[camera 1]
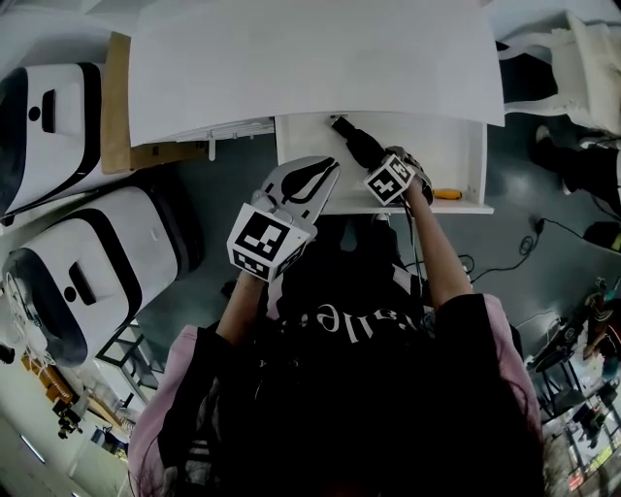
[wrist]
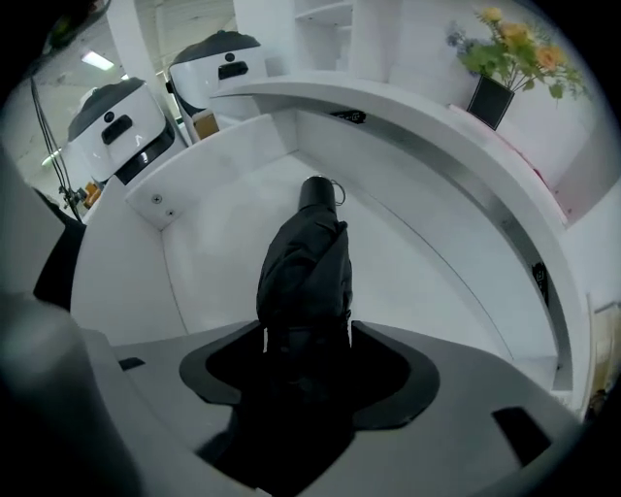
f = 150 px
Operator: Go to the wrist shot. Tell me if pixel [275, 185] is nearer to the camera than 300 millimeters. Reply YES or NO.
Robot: YES
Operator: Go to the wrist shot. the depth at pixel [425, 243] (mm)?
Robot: That's 161 millimeters.
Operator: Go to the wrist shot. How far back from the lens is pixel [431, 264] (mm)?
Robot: Approximately 152 millimeters.
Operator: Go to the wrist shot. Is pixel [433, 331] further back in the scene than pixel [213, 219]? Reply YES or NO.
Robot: NO
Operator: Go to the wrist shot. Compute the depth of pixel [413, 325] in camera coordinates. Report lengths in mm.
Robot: Somewhere near 129 millimeters.
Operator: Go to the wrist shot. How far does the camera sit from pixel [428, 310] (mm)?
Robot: Roughly 133 millimeters.
